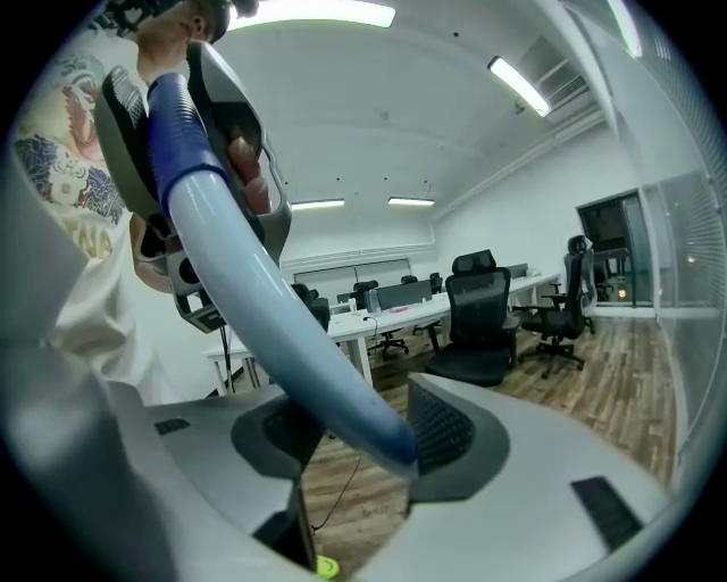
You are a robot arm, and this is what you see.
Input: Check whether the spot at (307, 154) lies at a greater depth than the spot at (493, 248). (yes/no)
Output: no
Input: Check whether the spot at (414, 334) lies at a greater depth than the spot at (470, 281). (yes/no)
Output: yes
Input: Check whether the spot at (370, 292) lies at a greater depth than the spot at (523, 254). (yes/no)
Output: no
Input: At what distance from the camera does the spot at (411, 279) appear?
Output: approx. 13.7 feet
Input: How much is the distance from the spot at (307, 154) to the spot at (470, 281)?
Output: approx. 12.1 feet
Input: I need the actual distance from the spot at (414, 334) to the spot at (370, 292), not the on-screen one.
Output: approx. 7.5 feet
